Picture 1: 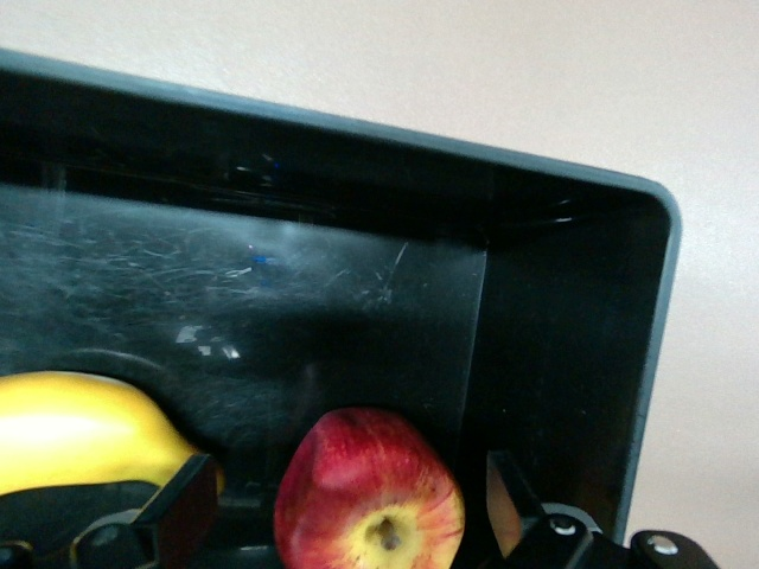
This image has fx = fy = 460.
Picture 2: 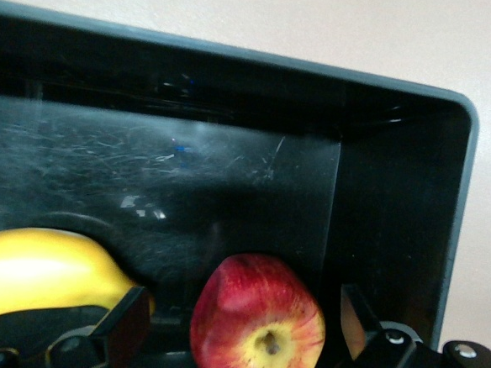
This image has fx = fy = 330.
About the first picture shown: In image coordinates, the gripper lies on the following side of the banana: right.
